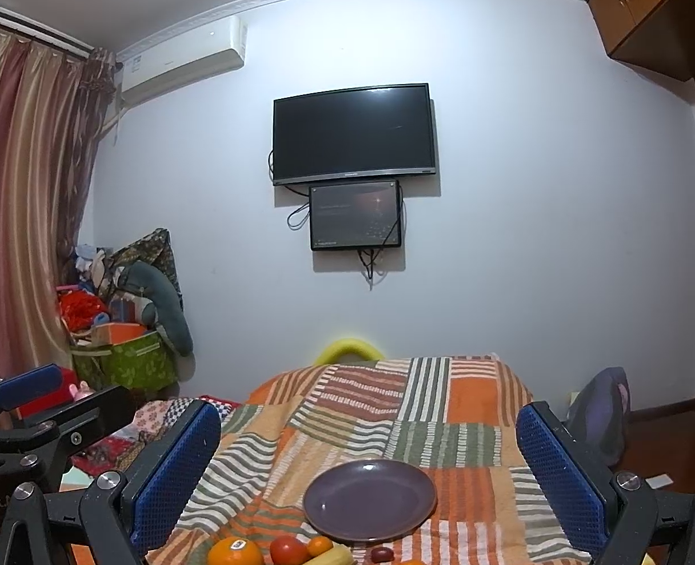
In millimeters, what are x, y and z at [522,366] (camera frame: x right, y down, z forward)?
(813, 382, 1473)

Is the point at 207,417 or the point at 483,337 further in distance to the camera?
the point at 483,337

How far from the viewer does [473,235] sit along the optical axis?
147.2 centimetres

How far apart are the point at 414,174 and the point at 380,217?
240 millimetres

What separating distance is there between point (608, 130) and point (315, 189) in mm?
1496

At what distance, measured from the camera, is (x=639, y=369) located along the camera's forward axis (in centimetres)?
134.6

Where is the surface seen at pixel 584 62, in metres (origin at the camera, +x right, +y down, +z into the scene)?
(1.213, -1.197, 1.273)

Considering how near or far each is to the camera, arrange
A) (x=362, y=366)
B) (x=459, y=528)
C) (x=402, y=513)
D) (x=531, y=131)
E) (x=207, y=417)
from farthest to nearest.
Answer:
1. (x=531, y=131)
2. (x=362, y=366)
3. (x=402, y=513)
4. (x=459, y=528)
5. (x=207, y=417)

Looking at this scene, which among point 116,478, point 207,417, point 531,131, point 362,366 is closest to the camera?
point 116,478

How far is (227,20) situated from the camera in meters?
1.463

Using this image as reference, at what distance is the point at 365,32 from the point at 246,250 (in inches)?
50.06

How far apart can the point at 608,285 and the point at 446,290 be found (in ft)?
2.719

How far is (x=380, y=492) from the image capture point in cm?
46.1

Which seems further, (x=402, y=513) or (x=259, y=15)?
(x=259, y=15)

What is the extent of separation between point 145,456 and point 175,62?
2.167 m

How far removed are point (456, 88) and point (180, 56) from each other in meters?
1.494

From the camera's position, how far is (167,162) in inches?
67.82

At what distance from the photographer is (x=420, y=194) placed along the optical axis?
1501 millimetres

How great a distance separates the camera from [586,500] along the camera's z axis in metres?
0.060

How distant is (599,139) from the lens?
1.309m

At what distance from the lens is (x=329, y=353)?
1.599 meters

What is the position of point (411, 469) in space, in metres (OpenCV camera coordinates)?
(0.099, 0.296, 0.498)

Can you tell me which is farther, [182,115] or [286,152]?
[182,115]
